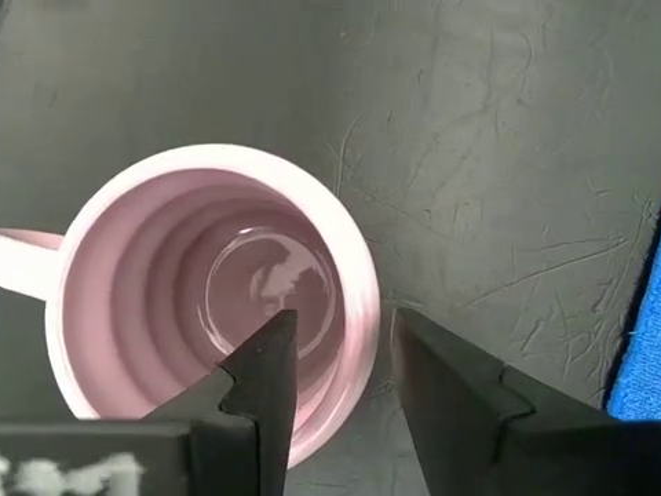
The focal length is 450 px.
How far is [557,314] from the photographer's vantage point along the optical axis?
8.03 inches

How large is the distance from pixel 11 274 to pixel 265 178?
0.08m

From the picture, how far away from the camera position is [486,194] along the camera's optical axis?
0.687 ft

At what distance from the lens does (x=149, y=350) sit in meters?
0.14

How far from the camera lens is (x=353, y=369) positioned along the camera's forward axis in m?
0.10

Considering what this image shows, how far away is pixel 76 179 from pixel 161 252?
0.381ft

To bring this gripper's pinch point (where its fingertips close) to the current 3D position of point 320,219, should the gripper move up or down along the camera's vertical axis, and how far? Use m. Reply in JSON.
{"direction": "up", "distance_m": 0.026}

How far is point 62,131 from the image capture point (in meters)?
0.22

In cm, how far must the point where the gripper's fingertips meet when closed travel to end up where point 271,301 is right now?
7.9

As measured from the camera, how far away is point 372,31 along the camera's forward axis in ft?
0.71

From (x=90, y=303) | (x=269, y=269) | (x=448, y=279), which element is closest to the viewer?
(x=90, y=303)

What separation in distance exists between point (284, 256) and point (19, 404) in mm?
161

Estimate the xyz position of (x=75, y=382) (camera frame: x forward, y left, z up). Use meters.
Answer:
(0.107, 0.064, -0.034)

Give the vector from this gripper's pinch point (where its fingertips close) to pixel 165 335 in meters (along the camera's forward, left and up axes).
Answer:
(0.036, 0.058, -0.010)

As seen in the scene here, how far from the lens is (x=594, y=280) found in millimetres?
204

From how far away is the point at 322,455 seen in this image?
204 millimetres

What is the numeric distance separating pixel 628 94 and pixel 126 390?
0.24m

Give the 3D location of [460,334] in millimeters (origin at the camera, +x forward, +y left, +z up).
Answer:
(206, -58, -39)

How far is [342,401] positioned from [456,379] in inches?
1.56

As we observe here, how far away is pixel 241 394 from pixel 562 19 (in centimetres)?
22.9

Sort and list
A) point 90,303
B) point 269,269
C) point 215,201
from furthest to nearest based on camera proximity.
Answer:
point 269,269, point 215,201, point 90,303

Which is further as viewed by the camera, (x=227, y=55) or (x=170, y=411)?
(x=227, y=55)

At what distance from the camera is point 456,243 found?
209mm

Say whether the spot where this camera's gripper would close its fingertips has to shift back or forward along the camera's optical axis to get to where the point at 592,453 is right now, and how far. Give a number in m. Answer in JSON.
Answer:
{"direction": "back", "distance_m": 0.065}

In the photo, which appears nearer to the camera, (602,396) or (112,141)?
(602,396)

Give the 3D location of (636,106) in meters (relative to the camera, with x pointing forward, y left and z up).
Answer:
(0.209, -0.137, 0.063)

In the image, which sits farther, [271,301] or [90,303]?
[271,301]
